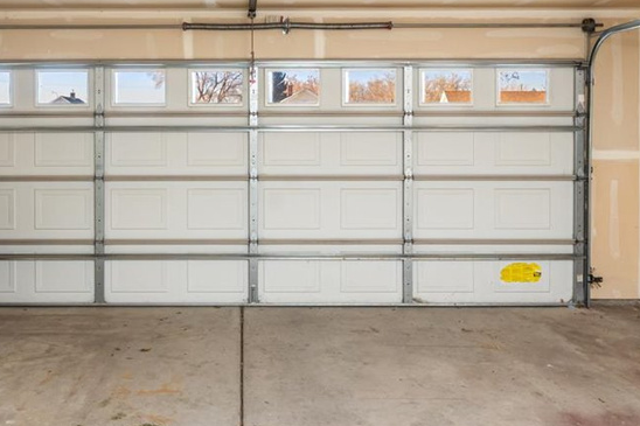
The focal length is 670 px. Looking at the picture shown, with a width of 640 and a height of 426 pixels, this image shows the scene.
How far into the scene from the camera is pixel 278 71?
20.1 ft

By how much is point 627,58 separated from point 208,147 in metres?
3.78

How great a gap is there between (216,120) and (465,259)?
8.43ft

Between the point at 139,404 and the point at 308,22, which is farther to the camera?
the point at 308,22

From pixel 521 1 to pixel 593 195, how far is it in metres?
1.82

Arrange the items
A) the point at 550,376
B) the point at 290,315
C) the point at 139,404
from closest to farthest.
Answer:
the point at 139,404
the point at 550,376
the point at 290,315

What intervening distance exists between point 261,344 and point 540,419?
79.6 inches

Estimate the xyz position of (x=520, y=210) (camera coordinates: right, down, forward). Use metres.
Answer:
(1.77, 0.00, 6.30)

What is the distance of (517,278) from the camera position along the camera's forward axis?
6.30 metres

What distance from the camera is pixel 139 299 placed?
234 inches

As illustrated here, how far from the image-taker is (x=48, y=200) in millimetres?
5870

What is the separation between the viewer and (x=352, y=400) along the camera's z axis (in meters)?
3.77

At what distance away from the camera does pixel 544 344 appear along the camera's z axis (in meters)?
5.07

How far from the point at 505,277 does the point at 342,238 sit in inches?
59.6

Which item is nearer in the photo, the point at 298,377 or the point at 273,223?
the point at 298,377

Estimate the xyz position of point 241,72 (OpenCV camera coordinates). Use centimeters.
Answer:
(-72, -124, 610)

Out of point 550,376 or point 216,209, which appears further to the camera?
point 216,209

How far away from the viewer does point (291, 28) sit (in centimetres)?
610

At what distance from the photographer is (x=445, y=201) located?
6.25m

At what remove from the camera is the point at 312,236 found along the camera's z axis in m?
6.12

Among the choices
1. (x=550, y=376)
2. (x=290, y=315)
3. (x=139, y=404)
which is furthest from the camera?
(x=290, y=315)

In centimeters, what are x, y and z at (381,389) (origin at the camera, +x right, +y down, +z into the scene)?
(36, 106, 399)

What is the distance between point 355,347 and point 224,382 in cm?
120
